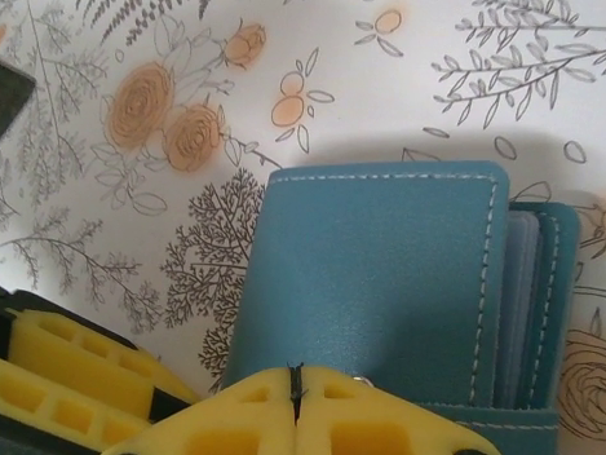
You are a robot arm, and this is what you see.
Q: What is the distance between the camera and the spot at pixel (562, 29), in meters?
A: about 0.126 meters
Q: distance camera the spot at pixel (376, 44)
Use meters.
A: about 0.155 meters
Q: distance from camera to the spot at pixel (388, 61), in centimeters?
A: about 15.1 centimeters
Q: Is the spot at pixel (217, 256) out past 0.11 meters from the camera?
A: yes
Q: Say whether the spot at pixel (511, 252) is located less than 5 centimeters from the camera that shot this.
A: no
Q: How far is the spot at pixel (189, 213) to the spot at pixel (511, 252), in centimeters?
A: about 11.3 centimeters
